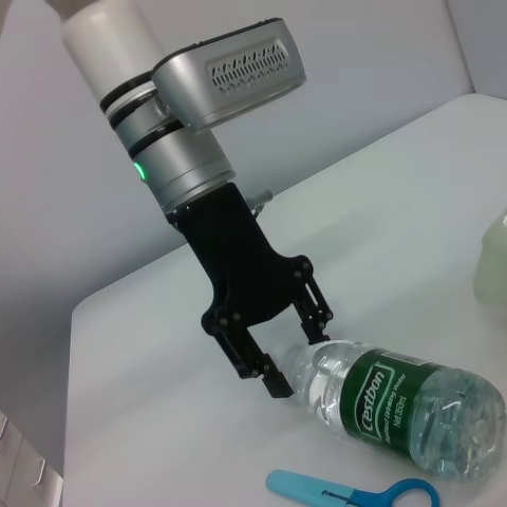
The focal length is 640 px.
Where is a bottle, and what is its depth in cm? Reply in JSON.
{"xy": [437, 414], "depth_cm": 33.9}
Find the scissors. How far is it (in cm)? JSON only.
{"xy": [318, 488], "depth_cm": 40.0}
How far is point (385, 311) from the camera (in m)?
0.54
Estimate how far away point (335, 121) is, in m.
0.85
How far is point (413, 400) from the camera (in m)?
0.35
